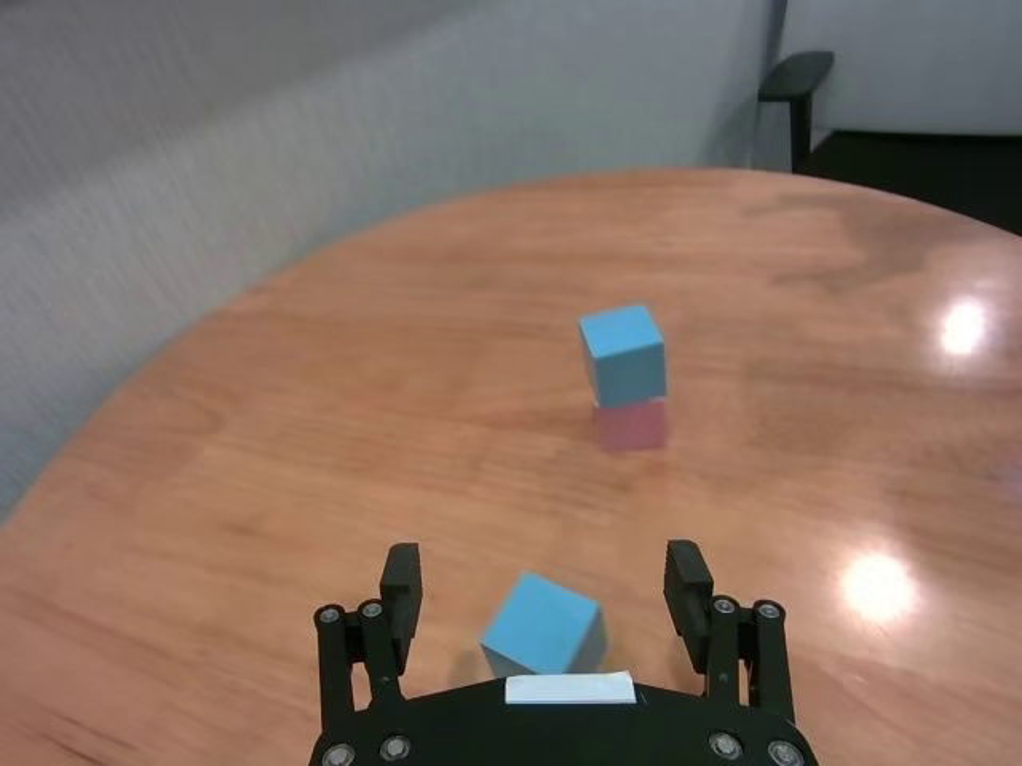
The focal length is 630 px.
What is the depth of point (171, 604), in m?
0.278
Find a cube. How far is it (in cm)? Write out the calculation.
Pixel: (545, 631)
Edge pixels: (488, 625), (603, 621)
Size in pixels = √((603 - 488)² + (625 - 621)²) = 115 px
Real size ≈ 3.8 cm
Distance from the camera = focal length · real size / size in pixels = 630 · 3.8 / 115 = 20.8 cm
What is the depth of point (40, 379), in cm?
40.3
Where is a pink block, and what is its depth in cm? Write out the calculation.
Pixel: (633, 426)
Edge pixels: (597, 428), (665, 422)
Size in pixels = √((665 - 597)² + (428 - 422)²) = 68 px
Real size ≈ 3.1 cm
Distance from the camera = focal length · real size / size in pixels = 630 · 3.1 / 68 = 28.7 cm
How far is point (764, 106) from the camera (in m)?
1.273
